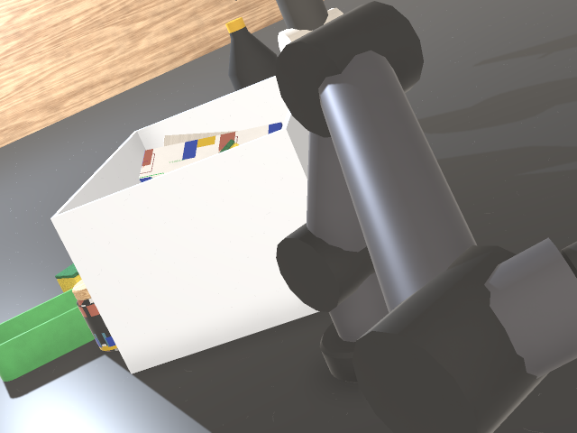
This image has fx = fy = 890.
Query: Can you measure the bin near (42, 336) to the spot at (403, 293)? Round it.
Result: ~87 centimeters
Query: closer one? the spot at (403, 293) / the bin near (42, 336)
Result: The spot at (403, 293)
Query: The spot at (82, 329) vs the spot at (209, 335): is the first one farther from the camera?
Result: Yes
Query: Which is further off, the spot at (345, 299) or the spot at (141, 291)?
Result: The spot at (141, 291)
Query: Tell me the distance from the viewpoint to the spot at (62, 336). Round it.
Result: ~126 centimeters
